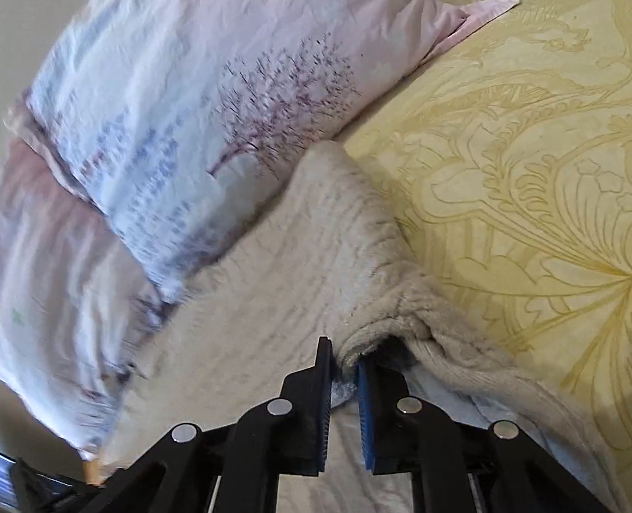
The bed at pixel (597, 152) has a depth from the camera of 89 mm.
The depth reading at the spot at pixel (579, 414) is 56 mm.
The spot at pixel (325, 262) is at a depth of 155 mm.
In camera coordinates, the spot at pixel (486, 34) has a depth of 188 mm.
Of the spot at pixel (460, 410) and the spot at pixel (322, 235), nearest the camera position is the spot at pixel (460, 410).
